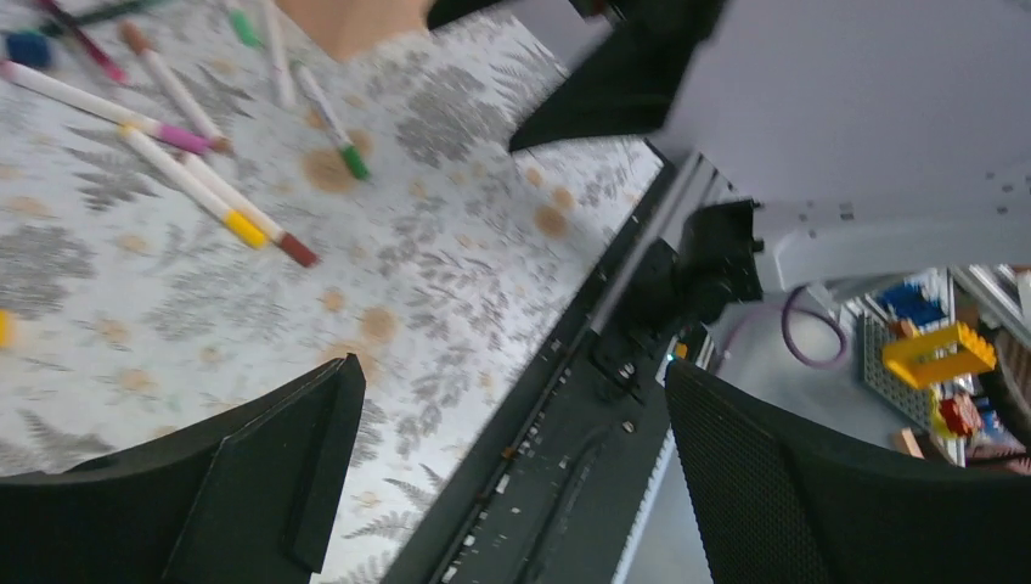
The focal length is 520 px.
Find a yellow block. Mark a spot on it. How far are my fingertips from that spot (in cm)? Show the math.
Where the fingertips would meet: pixel (510, 364), depth: about 14.9 cm
Yellow block: pixel (911, 359), depth: about 71.9 cm
Ahead = object depth - fingertip depth = 71.9 - 14.9 = 57.0 cm
Right of the fingertips: about 54.9 cm
Down from the fingertips: about 6.7 cm
Distance = sqrt(ahead^2 + right^2 + down^2) = sqrt(57.0^2 + 54.9^2 + 6.7^2) = 79.4 cm
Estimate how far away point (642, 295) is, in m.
0.529
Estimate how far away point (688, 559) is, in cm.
44.8
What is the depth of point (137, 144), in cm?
36.5
